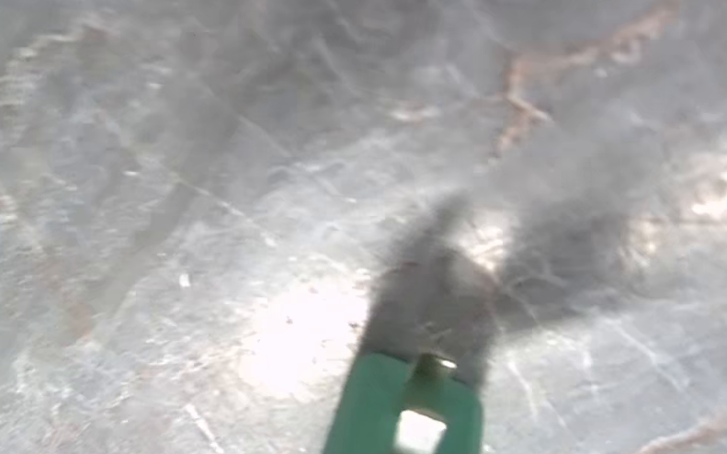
Depth to pixel x=29, y=267, please. [inches] -> 5.4 inches
Estimate depth: pixel x=552, y=376. [inches] -> 4.7 inches
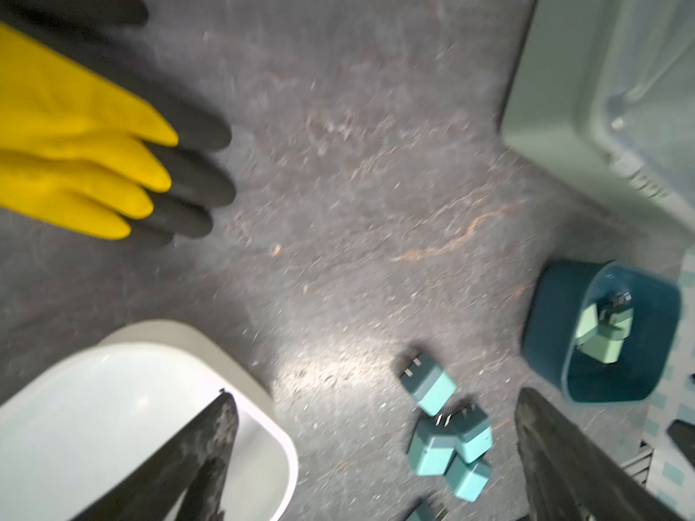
Depth to pixel x=188, y=104, please. [inches] -> 7.4 inches
Estimate depth: pixel x=40, y=161. [inches] -> 6.7 inches
